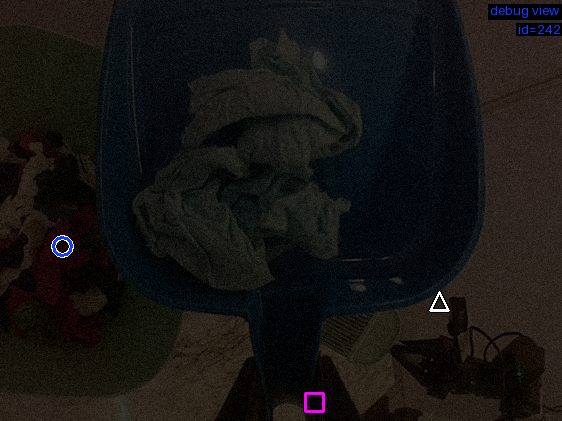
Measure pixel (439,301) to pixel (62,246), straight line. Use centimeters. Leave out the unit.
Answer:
85.2
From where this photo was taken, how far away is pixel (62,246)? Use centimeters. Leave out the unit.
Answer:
18.6
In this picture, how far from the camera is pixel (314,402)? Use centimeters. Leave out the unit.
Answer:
7.6
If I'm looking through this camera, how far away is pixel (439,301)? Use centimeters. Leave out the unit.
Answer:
74.1
